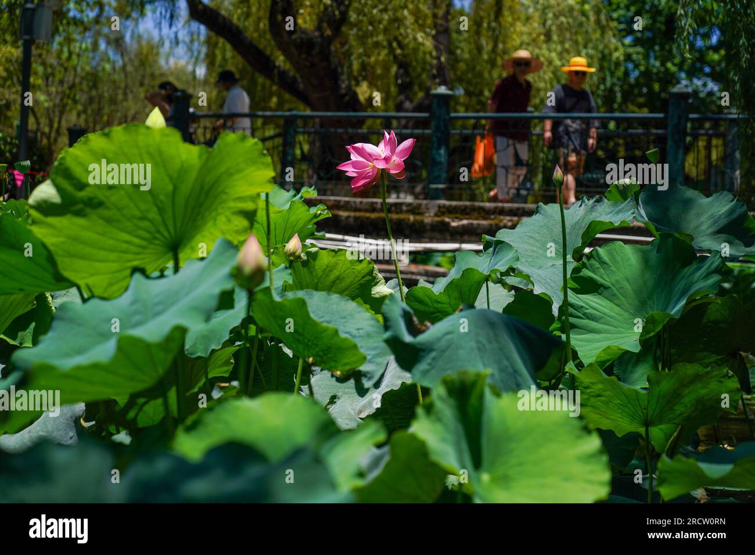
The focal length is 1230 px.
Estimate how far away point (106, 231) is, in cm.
337.7
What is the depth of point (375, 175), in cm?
380.2
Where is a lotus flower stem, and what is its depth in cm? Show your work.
Location: (564, 269)
Edges: (556, 166), (571, 388)
Apparent size = √((571 - 556)² + (388 - 166)²) = 223 px
Actual size ≈ 64.3 cm
Distance = focal length · actual size / apparent size = 1230 · 64.3 / 223 = 354.7 cm
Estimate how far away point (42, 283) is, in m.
3.42
